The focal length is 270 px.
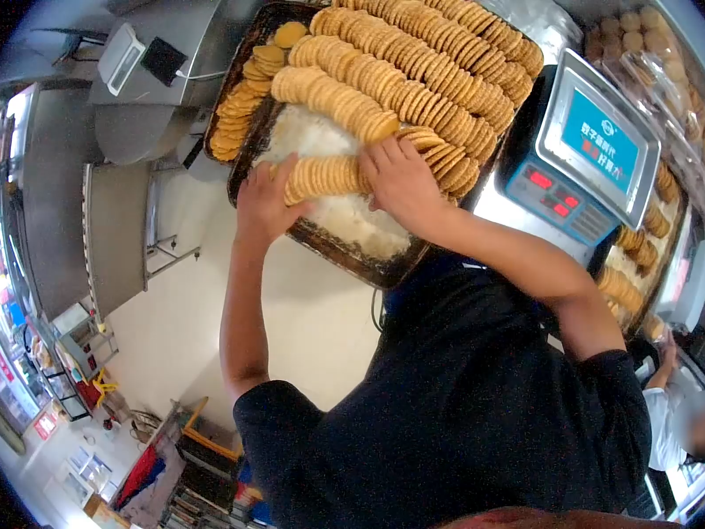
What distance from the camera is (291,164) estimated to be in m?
0.45

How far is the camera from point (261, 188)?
0.43 meters

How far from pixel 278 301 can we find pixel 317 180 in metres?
1.23

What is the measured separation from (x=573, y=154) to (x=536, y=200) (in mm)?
147

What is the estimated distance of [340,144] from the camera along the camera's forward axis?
1.595ft

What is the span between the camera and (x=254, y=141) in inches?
18.96

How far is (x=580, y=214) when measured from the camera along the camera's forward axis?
45.3cm

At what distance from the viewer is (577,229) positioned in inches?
19.04

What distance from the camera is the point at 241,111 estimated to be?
1.519ft

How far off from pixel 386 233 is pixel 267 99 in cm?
36.0

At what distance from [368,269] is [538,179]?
410mm

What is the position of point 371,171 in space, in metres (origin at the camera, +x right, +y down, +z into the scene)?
(0.028, -0.139, 0.391)

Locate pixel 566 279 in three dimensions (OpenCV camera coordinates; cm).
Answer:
(27.8, 2.1, 27.4)

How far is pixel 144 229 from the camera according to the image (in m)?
1.07

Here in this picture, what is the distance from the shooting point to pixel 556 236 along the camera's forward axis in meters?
0.54

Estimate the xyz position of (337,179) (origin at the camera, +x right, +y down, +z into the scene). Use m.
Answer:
(-0.026, -0.144, 0.446)
